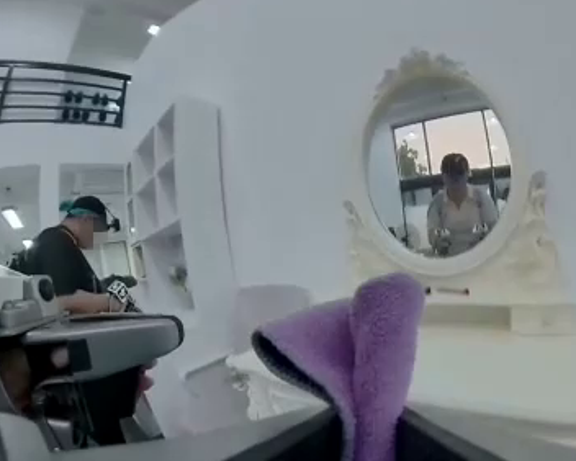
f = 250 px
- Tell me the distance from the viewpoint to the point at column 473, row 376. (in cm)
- roughly 29.5 centimetres
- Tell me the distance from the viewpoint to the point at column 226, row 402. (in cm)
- roughly 93.3 centimetres
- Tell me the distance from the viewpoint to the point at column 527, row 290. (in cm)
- roughly 43.3 centimetres
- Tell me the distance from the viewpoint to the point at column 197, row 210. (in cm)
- roughly 131.0 centimetres
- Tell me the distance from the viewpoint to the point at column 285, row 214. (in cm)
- roughly 108.2 centimetres
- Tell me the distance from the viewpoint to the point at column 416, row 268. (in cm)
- roughly 66.0 centimetres
